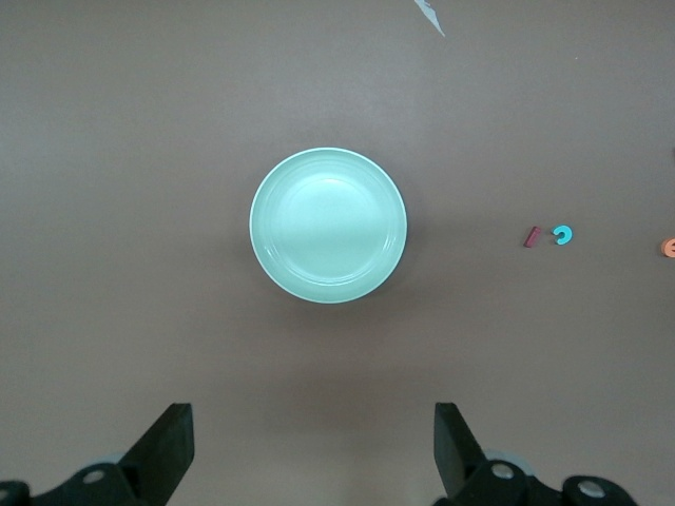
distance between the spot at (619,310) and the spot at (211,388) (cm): 58
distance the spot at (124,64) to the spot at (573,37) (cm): 54
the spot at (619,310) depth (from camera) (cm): 55
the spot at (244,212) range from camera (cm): 54
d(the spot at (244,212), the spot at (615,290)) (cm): 51
